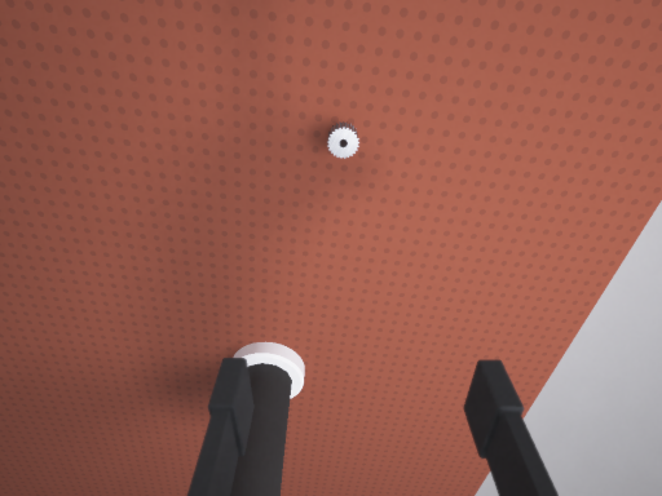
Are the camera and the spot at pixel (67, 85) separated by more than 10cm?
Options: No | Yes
Yes
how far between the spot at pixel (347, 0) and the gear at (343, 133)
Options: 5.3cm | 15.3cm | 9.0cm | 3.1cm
9.0cm
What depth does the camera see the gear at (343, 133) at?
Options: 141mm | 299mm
299mm
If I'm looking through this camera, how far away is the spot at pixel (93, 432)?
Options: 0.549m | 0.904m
0.549m
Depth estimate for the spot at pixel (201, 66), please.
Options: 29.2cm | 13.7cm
29.2cm
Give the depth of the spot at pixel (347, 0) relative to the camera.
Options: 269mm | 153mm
269mm
